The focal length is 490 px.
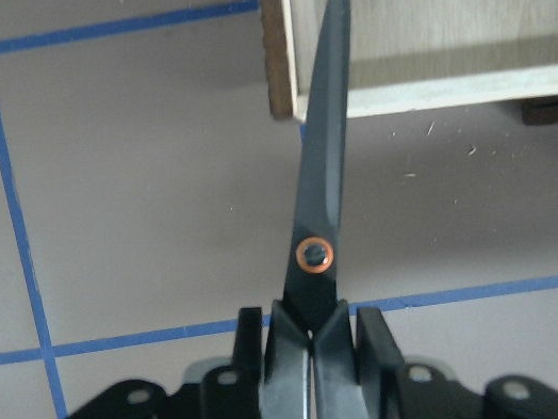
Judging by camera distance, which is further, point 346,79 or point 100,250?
point 100,250

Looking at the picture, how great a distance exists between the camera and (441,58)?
32.6cm

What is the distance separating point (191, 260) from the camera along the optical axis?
0.390m

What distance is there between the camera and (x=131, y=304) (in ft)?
1.293

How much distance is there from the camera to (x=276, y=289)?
39.0 centimetres

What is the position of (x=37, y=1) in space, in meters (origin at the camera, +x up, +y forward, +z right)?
(0.161, 0.380, -0.187)

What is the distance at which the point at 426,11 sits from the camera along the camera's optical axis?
0.323 metres

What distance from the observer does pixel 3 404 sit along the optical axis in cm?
40.5

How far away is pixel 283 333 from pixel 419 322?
0.283m

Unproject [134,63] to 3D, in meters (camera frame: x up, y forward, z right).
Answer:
(0.113, 0.381, -0.112)

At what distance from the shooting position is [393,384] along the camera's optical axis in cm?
10.6

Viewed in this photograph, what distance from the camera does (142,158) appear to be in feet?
1.263

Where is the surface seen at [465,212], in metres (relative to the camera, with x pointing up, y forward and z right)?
(-0.002, 0.381, 0.144)

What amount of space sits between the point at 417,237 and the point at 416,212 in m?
0.019

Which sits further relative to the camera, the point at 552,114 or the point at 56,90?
the point at 56,90

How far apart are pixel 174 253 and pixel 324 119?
0.273 metres

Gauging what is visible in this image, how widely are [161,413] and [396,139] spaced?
1.034ft

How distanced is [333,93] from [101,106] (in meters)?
0.291

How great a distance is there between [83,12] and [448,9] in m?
0.269

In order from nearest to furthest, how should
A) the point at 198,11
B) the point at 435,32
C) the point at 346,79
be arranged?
1. the point at 346,79
2. the point at 435,32
3. the point at 198,11

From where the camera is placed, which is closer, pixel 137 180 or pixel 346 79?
pixel 346 79

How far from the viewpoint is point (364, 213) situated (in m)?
0.383

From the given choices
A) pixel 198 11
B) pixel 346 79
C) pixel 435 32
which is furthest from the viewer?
pixel 198 11
